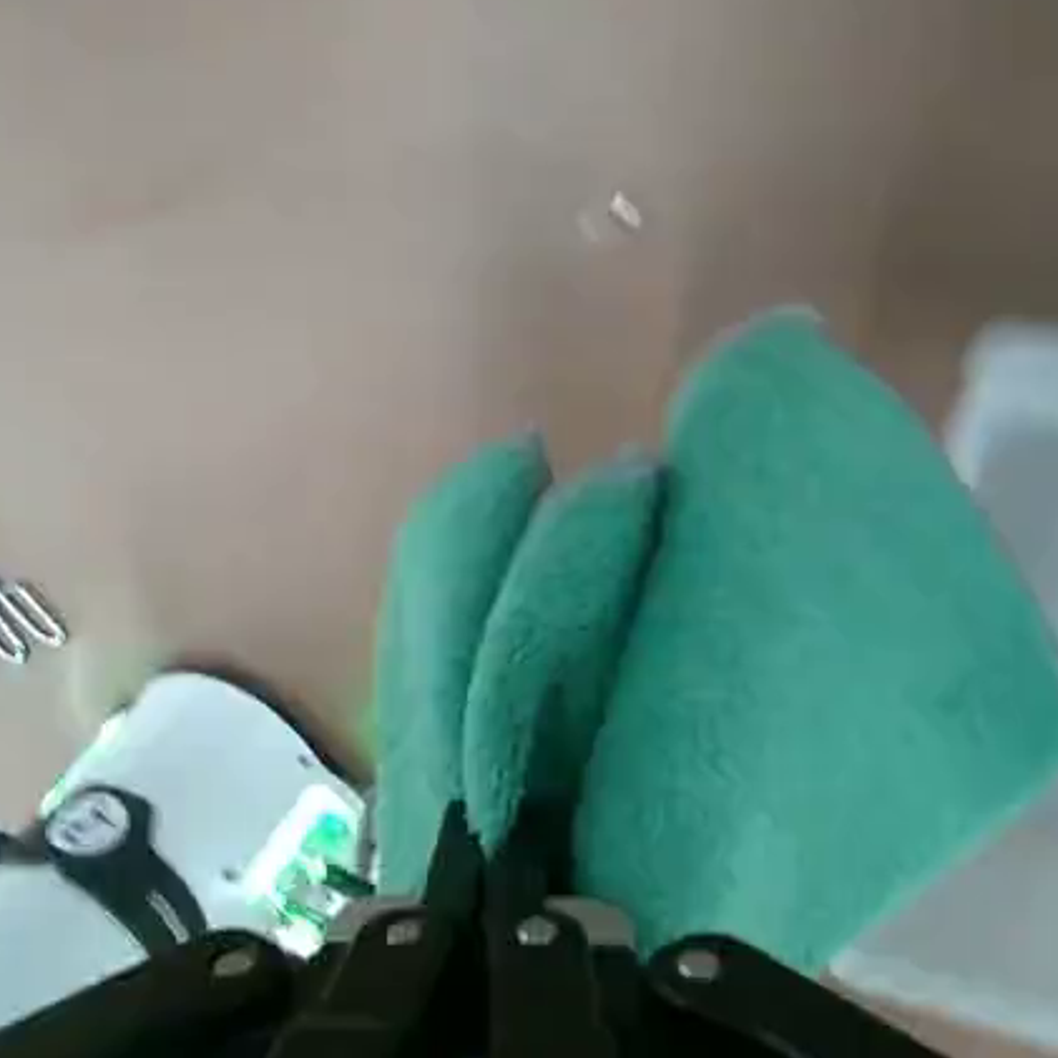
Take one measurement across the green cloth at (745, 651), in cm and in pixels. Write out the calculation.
Actual size: about 14.0 cm
Endpoints: (382, 869), (977, 513)
Apparent size = sqrt((977 - 382)^2 + (869 - 513)^2) = 693 px
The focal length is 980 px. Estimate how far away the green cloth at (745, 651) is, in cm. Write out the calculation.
Distance = focal length * actual size / apparent size = 980 * 14.0 / 693 = 19.8 cm
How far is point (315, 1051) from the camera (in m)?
0.081
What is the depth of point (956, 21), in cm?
30.2
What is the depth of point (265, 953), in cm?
10.8
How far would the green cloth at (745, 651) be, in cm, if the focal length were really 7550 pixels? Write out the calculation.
Distance = focal length * actual size / apparent size = 7550 * 14.0 / 693 = 152.5 cm
